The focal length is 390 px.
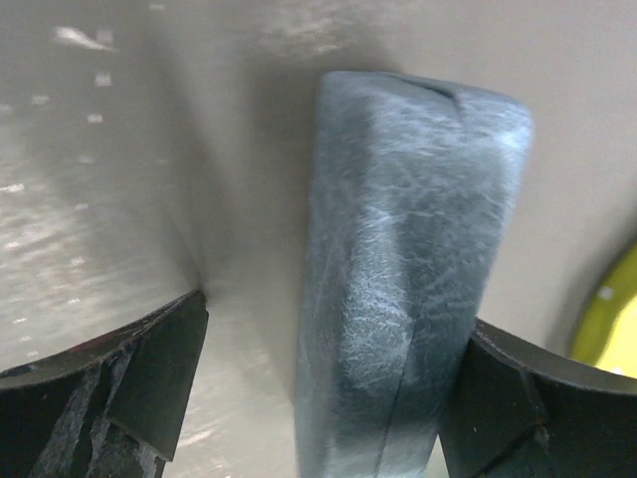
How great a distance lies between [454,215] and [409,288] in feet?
0.062

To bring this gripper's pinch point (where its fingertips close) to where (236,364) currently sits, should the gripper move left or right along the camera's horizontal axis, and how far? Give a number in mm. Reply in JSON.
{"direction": "left", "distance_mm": 32}

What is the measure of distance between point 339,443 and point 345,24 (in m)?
0.123

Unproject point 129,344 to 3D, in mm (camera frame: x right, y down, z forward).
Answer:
(-44, 24, 90)

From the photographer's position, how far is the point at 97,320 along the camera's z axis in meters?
0.144

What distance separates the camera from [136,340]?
93 mm

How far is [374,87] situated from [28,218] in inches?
4.49

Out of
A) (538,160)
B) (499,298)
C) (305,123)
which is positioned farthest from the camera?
(499,298)

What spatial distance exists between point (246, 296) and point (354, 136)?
92 mm

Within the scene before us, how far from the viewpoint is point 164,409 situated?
11.1 centimetres

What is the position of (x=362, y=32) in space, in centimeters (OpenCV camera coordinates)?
(1.4, -6.5, 12.1)

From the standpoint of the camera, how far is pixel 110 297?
0.142m

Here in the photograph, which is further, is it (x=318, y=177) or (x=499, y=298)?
(x=499, y=298)

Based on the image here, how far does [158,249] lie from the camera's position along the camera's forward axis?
0.451 ft

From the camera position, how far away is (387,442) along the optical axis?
10.9 centimetres

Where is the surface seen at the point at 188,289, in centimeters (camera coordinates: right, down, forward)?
(-4.9, 1.8, 14.8)

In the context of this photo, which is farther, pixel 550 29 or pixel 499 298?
pixel 499 298

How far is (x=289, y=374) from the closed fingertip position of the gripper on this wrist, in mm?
53

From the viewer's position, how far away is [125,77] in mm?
111

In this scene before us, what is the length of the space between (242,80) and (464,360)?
103mm

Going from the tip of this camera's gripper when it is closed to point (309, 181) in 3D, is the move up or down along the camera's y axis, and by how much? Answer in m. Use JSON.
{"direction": "up", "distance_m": 0.042}

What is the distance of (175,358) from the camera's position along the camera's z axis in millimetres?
119

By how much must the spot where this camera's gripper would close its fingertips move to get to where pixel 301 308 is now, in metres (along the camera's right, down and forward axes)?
(-0.004, 0.007, 0.014)

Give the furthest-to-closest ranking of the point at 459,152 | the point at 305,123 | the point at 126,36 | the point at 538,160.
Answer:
the point at 538,160 > the point at 305,123 > the point at 126,36 > the point at 459,152

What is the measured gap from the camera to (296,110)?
12.7 cm

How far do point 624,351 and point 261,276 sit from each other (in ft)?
0.624

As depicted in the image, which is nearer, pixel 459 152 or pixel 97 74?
pixel 459 152
